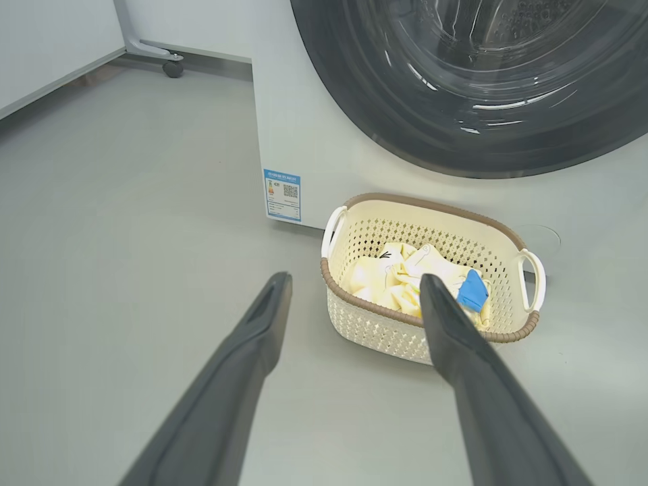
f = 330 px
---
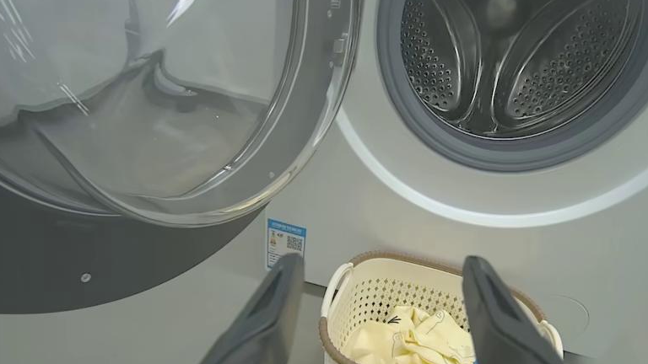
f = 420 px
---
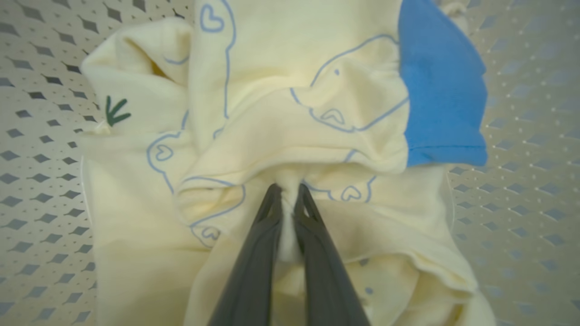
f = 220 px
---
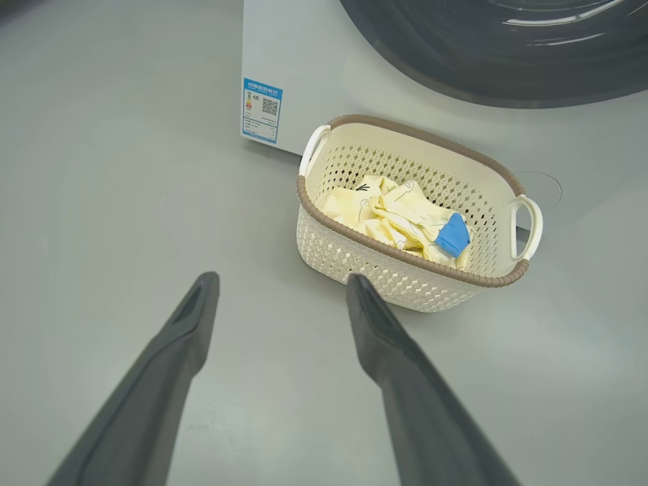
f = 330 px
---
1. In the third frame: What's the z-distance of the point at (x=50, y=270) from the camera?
~10.9 cm
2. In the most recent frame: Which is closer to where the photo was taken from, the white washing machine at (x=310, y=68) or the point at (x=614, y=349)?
the white washing machine at (x=310, y=68)
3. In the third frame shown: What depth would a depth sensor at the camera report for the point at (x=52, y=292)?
~10.6 cm
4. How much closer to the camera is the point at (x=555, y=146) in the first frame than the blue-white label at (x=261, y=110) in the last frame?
16.0 cm
